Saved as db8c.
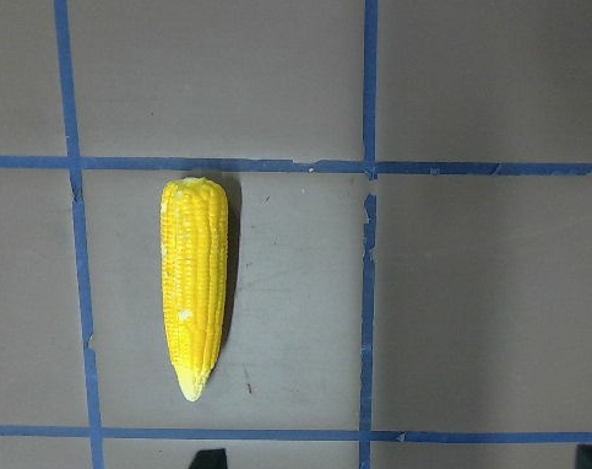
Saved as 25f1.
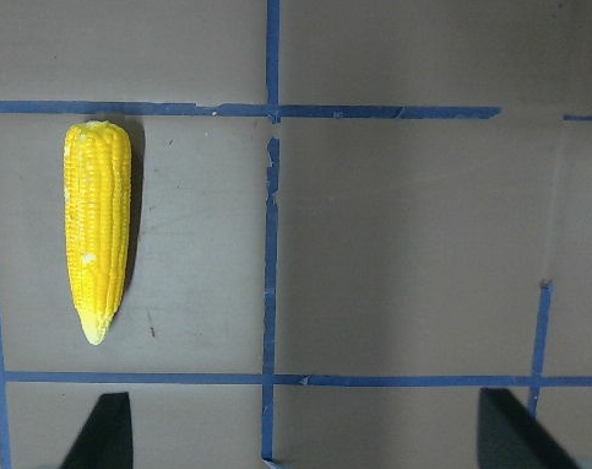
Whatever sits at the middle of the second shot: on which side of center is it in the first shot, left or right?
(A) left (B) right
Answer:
B
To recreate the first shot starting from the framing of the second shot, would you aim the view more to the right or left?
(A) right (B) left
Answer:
B
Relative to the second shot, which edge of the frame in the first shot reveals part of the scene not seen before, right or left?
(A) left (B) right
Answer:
A
